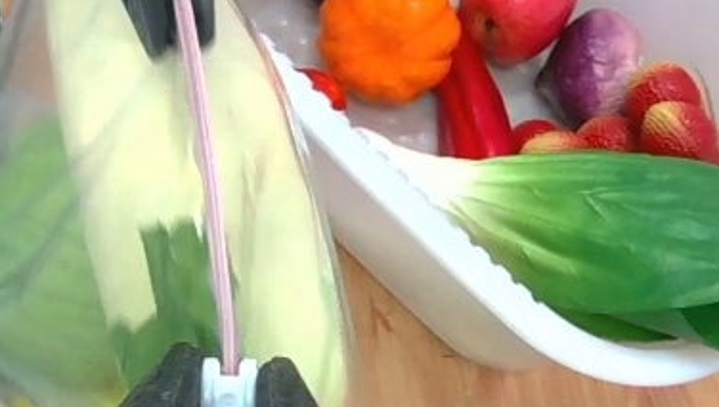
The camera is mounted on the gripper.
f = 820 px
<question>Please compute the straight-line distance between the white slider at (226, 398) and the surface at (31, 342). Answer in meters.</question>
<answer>The estimated distance from the surface at (31, 342) to the white slider at (226, 398) is 0.114m.</answer>
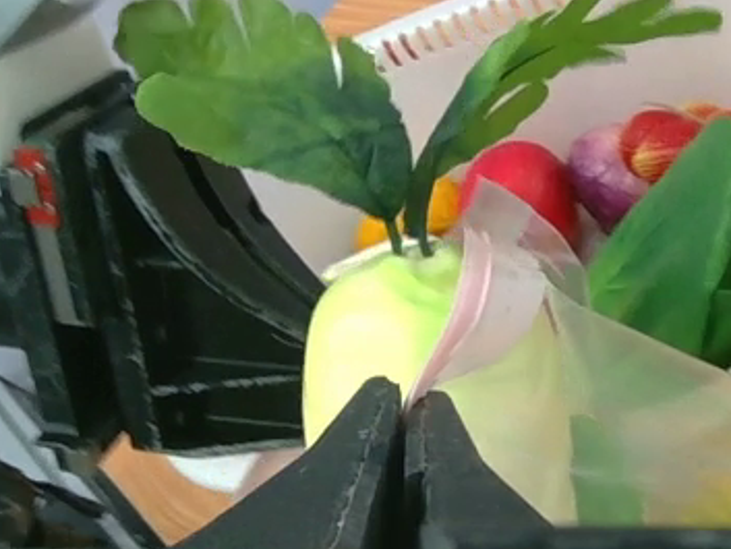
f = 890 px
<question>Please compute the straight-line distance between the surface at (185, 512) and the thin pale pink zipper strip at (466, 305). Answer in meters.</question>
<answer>The estimated distance from the thin pale pink zipper strip at (466, 305) to the surface at (185, 512) is 0.503m.</answer>
